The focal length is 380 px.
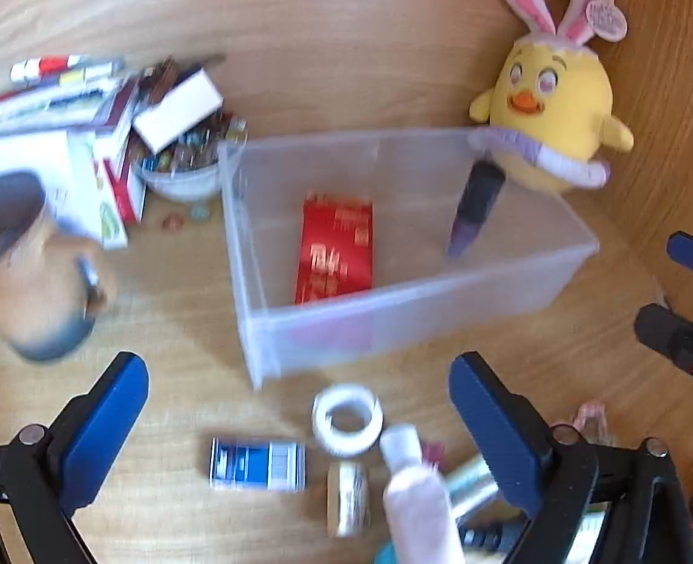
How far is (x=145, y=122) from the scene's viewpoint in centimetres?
25.0

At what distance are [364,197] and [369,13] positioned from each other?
0.194 meters

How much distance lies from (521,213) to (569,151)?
0.304ft

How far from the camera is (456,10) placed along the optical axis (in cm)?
32.2

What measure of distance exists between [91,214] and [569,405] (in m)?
0.401

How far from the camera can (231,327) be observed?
25.3 centimetres

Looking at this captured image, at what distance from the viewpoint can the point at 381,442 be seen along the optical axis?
20.1 centimetres

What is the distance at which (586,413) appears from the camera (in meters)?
0.225

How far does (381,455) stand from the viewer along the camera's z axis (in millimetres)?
208

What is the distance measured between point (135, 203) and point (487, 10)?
435mm

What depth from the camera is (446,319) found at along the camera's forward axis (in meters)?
0.239

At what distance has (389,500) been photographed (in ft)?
0.561

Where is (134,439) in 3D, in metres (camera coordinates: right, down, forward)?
(-0.127, 0.102, 0.191)

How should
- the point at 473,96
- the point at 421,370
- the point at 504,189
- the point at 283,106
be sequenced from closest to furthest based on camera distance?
the point at 421,370, the point at 504,189, the point at 283,106, the point at 473,96

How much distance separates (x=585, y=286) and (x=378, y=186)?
0.748 ft

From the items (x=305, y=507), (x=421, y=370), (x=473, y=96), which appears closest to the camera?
(x=305, y=507)

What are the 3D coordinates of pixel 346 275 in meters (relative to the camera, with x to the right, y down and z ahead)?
(0.000, -0.005, 0.276)

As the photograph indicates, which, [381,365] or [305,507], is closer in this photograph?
[305,507]

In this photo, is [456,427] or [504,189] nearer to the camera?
[456,427]

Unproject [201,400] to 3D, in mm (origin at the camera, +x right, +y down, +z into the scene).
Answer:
(-89, 77, 216)

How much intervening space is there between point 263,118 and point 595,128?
35.6 cm

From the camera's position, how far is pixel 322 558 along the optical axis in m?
0.165

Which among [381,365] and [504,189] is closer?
[381,365]
